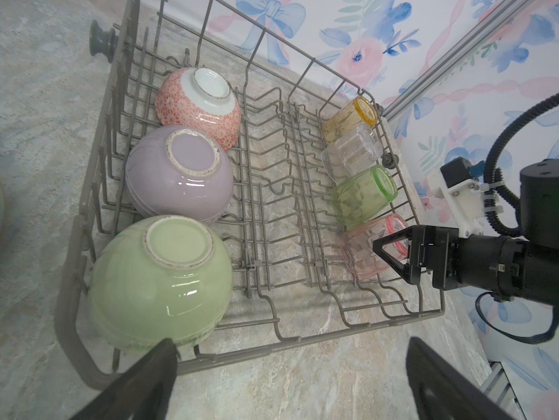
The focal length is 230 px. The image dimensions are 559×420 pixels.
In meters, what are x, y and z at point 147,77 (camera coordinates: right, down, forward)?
(-0.183, -0.172, 0.342)

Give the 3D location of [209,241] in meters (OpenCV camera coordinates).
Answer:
(-0.059, 0.025, 0.202)

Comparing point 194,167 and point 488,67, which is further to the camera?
point 488,67

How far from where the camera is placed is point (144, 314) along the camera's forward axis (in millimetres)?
166

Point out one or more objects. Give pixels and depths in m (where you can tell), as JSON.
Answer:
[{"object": "lilac ceramic bowl", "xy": [179, 174], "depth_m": 0.226}, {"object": "clear ribbed tumbler", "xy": [351, 152]}, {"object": "amber translucent tumbler", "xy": [349, 116], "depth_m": 0.448}, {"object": "pale green ceramic bowl", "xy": [161, 284], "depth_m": 0.172}]

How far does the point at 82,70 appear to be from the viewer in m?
0.300

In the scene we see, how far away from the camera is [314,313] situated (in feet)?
1.081

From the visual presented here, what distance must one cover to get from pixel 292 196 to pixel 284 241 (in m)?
0.080

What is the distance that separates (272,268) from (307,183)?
0.173 m

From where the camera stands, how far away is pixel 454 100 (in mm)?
649

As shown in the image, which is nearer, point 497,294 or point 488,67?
point 497,294

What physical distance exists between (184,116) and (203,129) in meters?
0.024

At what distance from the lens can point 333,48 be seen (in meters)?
0.569

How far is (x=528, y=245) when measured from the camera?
21.4cm

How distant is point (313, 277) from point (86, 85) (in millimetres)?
368

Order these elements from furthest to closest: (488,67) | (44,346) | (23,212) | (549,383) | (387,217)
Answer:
(488,67)
(549,383)
(387,217)
(23,212)
(44,346)

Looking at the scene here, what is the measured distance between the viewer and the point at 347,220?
0.421 meters

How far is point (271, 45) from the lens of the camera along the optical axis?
1.736 feet
